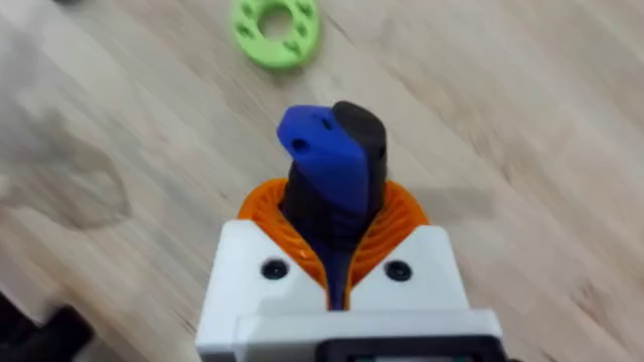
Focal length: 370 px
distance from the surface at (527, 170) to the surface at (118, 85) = 0.450 m
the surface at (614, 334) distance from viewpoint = 0.388 m
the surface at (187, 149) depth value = 0.396 m
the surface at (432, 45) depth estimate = 0.395 m
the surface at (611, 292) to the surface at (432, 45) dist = 0.324 m
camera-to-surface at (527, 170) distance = 0.394 m
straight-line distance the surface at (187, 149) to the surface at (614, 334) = 0.494 m
